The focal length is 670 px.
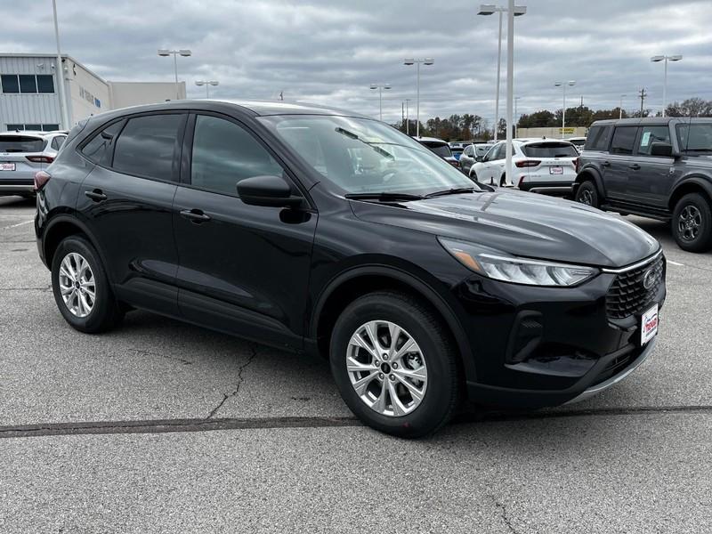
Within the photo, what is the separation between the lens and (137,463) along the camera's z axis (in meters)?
3.19

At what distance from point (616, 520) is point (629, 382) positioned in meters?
1.69

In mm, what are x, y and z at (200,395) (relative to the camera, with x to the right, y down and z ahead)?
(-935, 775, 4035)

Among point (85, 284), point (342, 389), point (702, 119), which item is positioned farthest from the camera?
point (702, 119)

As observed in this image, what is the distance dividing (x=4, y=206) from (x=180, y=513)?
15.5m

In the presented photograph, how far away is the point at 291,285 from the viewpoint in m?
3.69

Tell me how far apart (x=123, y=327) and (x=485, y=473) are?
338 centimetres

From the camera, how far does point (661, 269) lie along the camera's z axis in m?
3.81

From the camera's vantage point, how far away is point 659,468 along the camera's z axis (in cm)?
314

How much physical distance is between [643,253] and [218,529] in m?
2.46

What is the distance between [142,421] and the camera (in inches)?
144

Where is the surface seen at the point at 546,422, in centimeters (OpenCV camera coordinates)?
(104, 85, 367)

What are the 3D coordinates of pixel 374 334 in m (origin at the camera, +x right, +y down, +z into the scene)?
(0.09, 0.34, 3.39)

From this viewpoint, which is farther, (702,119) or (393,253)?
(702,119)

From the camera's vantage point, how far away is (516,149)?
15.1m

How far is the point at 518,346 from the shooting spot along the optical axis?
3020mm

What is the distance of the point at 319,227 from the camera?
3.58 meters

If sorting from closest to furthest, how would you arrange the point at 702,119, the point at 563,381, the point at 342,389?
the point at 563,381 < the point at 342,389 < the point at 702,119

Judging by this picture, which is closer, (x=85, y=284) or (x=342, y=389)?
(x=342, y=389)

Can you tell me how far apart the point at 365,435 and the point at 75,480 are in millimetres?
1400

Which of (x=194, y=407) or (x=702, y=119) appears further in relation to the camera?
(x=702, y=119)

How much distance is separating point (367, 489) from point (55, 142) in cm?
1417

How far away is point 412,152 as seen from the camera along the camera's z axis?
4684 mm
